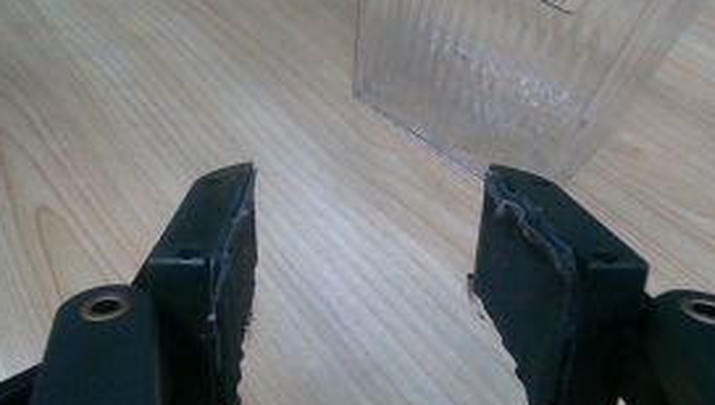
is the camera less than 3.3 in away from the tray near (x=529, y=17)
no
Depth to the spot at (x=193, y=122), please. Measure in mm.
approximately 244 mm
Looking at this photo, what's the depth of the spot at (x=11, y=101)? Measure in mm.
approximately 240 mm
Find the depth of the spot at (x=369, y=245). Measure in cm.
approximately 21.5 cm
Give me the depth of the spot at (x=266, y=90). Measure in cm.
approximately 26.2 cm
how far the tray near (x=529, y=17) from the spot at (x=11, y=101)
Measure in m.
approximately 0.216 m
